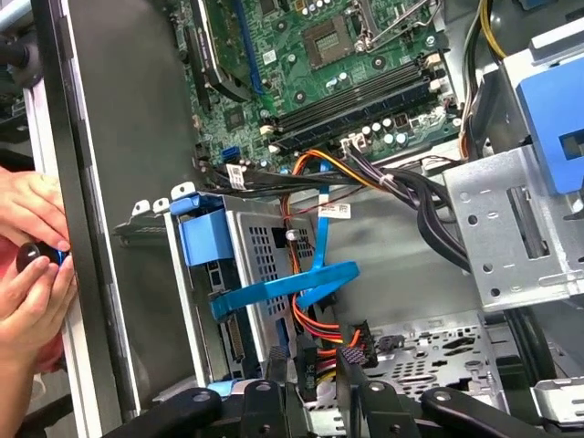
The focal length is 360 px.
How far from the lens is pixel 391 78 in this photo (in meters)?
0.300

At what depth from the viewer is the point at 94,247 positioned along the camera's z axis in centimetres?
22.2

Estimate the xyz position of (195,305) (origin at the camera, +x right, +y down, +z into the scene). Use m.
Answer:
(-0.056, 0.048, 0.214)

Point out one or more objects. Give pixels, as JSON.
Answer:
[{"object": "black cable connector", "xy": [306, 367]}]

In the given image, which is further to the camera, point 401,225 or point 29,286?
point 29,286

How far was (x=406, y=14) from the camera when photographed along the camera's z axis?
0.280m

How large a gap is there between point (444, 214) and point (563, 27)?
116mm

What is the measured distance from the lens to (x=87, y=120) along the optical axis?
0.768ft

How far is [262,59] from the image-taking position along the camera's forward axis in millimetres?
357

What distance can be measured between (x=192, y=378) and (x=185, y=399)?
0.169 meters

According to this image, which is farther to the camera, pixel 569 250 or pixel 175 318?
pixel 175 318

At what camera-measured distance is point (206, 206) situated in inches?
8.52

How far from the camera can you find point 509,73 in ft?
0.479

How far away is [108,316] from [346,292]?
0.659 feet

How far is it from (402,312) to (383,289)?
0.025m

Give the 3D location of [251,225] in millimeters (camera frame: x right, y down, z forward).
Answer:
(-25, 1, 234)

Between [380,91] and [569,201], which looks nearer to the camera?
[569,201]

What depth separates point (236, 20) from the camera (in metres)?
0.347
